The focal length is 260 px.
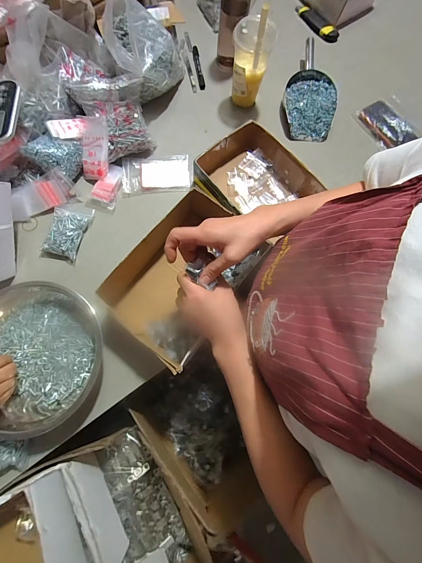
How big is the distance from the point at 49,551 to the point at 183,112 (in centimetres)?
85.8

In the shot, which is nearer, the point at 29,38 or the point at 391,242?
the point at 391,242

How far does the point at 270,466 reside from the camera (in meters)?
0.34

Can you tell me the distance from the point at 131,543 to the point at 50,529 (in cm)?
24.0

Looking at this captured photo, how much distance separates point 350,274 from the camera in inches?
9.55

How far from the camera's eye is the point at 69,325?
524 mm

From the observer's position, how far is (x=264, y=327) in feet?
1.11

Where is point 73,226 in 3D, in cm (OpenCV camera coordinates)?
(-29.3, -11.8, 53.7)

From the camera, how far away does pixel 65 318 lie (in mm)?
523

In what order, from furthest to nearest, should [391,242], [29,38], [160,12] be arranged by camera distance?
[160,12] → [29,38] → [391,242]

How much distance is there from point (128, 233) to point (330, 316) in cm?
45.4

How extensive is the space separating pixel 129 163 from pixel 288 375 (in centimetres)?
55.6

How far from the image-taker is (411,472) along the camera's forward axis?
0.17m

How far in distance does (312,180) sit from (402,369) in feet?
1.52

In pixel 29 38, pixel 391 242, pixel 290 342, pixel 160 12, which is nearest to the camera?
pixel 391 242

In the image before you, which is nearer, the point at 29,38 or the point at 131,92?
the point at 29,38

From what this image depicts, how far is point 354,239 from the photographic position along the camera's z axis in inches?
9.93

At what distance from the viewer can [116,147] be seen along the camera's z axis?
552 millimetres

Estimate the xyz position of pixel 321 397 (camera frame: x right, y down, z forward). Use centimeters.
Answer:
(8.8, 9.2, 22.2)

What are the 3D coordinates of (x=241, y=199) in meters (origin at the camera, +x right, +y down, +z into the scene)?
(0.069, -0.192, 0.596)

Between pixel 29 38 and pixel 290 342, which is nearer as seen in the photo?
pixel 290 342

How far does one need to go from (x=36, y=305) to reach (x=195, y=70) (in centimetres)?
69.5

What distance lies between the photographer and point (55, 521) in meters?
0.42
